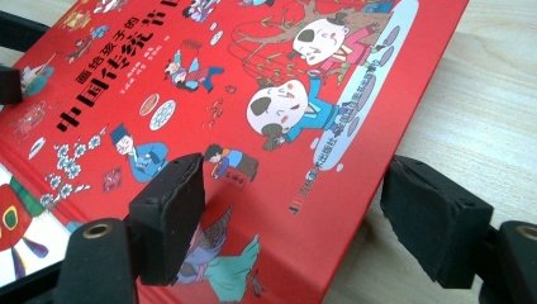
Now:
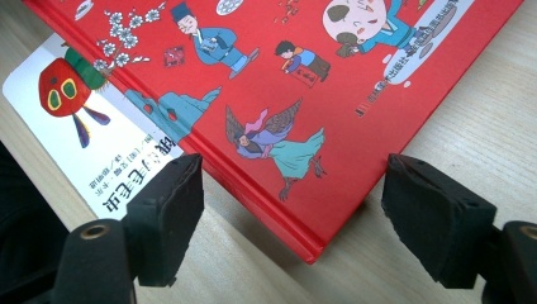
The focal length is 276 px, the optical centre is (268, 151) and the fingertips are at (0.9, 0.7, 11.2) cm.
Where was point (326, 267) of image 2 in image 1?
out of view
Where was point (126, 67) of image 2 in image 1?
[69, 198]
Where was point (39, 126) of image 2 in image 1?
out of view
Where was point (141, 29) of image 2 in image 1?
[84, 157]
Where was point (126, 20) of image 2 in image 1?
[71, 151]
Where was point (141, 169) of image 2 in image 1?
out of view
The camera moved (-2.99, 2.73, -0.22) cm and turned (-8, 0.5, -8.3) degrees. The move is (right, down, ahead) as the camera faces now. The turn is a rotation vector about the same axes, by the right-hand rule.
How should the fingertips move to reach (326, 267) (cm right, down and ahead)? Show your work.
Same point in image 1: out of view, so can't triangulate
Estimated depth ≈ 10.6 cm
Right of the camera = (x − centre x) × depth ÷ focal length = (326 − 268) × 10.6 ÷ 276 = 2.2 cm
Down from the camera = (y − centre y) × depth ÷ focal length = (267 − 151) × 10.6 ÷ 276 = 4.5 cm
From the fingertips = (right, down, depth) − fingertips = (2.2, 4.5, 10.6) − (0.9, 0.7, 11.2) = (1.3, 3.8, -0.6) cm
If I closed now, would that point be between the fingertips? no
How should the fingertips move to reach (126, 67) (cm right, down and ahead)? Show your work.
Same point in image 1: (69, 198)
Lens distortion: small
With the camera's turn undone = (69, 198) rotated by (8, -0.5, 8.3) degrees = (65, 130)
Shift in y = 130 − 67 = 63 px
Pixels from centre = 130 − 151 = -21 px
Depth = (focal length × move down − pixels from centre × move ahead) ÷ shift = (276 × 2.73 − (-21) × (-0.22)) ÷ 63 = (753.48 − 4.62) ÷ 63 = 748.86 ÷ 63 = 11.9 cm
Right of the camera = (x − centre x) × depth ÷ focal length = (126 − 268) × 11.9 ÷ 276 = -6.1 cm
Down from the camera = (y − centre y) × depth ÷ focal length = (67 − 151) × 11.9 ÷ 276 = -3.6 cm
From the fingertips = (right, down, depth) − fingertips = (-6.1, -3.6, 11.9) − (0.9, 0.7, 11.2) = (-7.0, -4.3, 0.7) cm
If I closed now, would that point be between the fingertips? no
